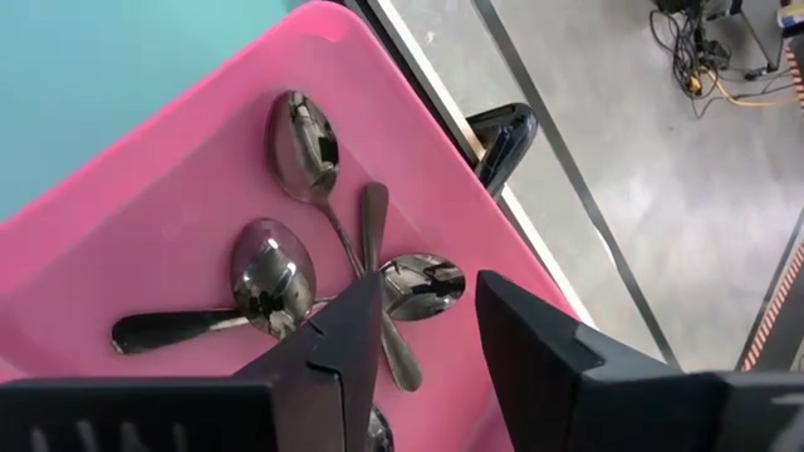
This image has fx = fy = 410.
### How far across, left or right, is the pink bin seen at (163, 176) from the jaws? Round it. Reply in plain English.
12 centimetres to the left or so.

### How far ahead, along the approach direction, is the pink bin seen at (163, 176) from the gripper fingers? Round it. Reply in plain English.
Something like 8 centimetres.

